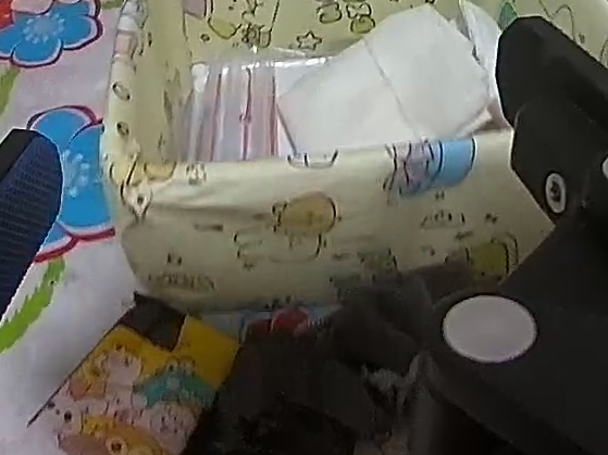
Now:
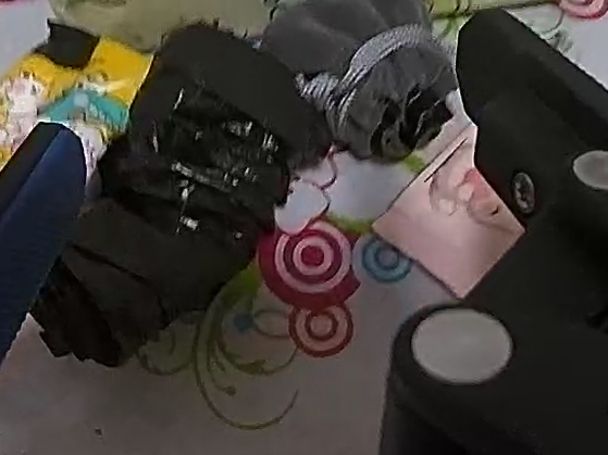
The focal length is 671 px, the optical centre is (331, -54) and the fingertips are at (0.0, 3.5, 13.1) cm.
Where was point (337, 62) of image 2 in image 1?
[399, 360]
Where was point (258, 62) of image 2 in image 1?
[332, 371]
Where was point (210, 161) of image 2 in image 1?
[290, 444]
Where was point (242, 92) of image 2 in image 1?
[319, 399]
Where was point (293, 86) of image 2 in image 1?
[359, 379]
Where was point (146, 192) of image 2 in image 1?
out of view
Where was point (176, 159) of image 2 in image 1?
[261, 444]
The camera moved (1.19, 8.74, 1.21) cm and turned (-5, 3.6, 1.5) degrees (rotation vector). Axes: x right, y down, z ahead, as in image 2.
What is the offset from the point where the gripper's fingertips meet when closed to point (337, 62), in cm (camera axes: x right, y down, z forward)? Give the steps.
Match in image 1: (399, 360)
Lens distortion: too large to triangulate
Depth ≈ 19.3 cm
Right of the camera = (x - centre x) × depth / focal length = (337 - 331) × 19.3 / 671 = 0.2 cm
Down from the camera = (y - centre y) × depth / focal length = (62 - (-54)) × 19.3 / 671 = 3.3 cm
Offset = (right, down, depth) - fingertips = (0.2, 3.3, 19.3) - (0.0, 3.5, 13.1) = (0.2, -0.2, 6.2) cm
Between the fingers? no
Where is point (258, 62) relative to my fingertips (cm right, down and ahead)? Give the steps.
Match in image 1: (332, 371)
Lens distortion: too large to triangulate
Depth ≈ 18.7 cm
Right of the camera = (x - centre x) × depth / focal length = (258 - 331) × 18.7 / 671 = -2.0 cm
Down from the camera = (y - centre y) × depth / focal length = (62 - (-54)) × 18.7 / 671 = 3.2 cm
Offset = (right, down, depth) - fingertips = (-2.0, 3.2, 18.7) - (0.0, 3.5, 13.1) = (-2.0, -0.3, 5.6) cm
Between the fingers? no
